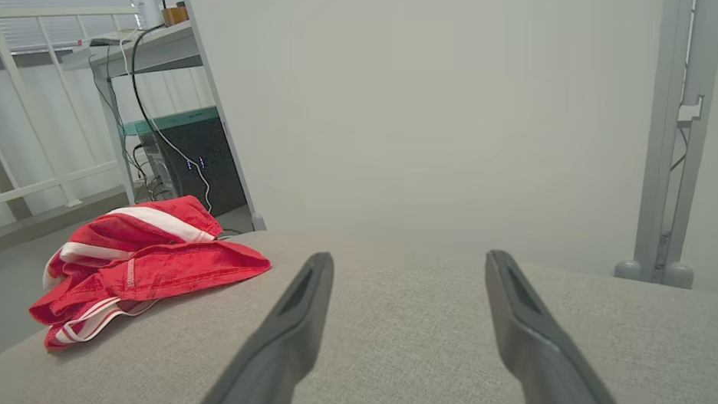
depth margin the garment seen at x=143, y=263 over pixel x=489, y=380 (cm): 19
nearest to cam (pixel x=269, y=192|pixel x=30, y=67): pixel x=269, y=192
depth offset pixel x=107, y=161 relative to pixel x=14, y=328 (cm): 116
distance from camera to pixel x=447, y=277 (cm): 40
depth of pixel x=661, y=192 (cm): 51
